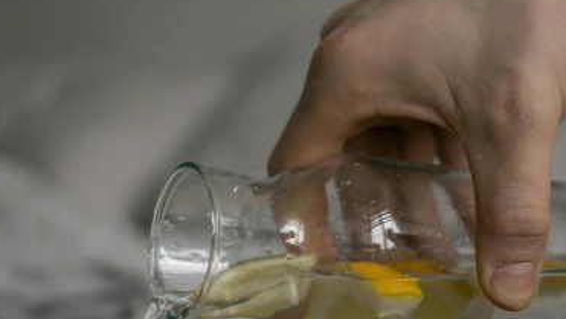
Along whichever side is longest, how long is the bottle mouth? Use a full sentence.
The longest side of the bottle mouth is approximately 0.047 m.
